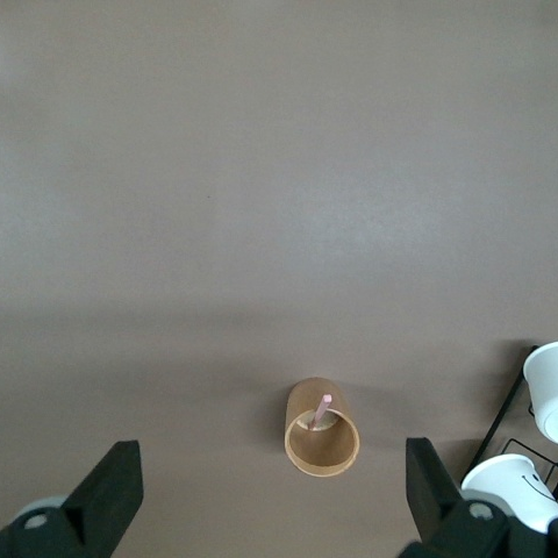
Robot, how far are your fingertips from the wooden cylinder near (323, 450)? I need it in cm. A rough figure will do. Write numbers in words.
Forty-one centimetres
